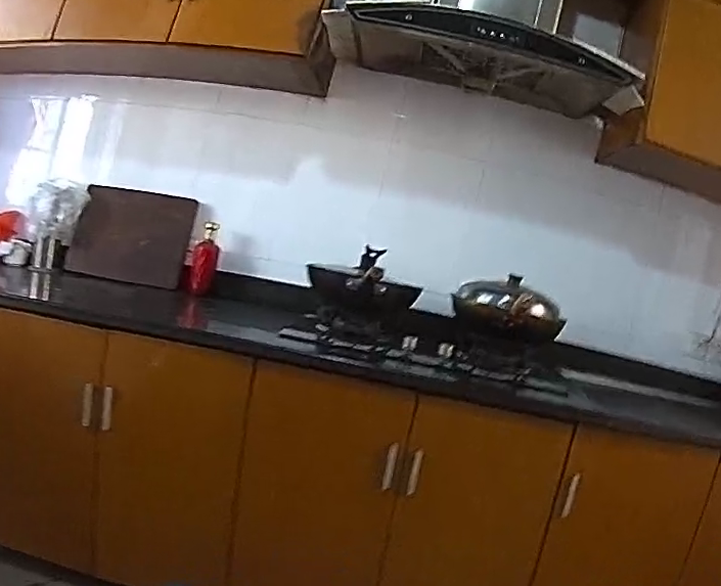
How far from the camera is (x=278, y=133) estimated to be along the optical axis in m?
1.96

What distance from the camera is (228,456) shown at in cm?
141.0

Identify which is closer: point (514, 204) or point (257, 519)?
point (257, 519)

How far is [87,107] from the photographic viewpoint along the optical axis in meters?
2.00

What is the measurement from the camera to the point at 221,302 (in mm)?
1862

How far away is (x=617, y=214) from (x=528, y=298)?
0.58m

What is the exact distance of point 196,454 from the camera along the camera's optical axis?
1413 millimetres

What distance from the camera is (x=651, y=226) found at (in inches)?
74.69

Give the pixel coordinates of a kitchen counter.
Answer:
(228, 319)

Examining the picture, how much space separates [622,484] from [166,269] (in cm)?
144.7

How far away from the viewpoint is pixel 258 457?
1.41m

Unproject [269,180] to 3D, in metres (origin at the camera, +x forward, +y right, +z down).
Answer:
(1.963, -0.292, -0.359)

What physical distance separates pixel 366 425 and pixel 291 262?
28.71 inches

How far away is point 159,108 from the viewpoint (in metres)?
1.99

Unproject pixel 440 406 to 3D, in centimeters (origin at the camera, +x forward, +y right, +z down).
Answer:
(138.1, 17.7, 25.3)

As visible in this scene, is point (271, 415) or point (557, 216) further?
point (557, 216)

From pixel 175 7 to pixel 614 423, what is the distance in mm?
1598

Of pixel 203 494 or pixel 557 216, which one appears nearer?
pixel 203 494
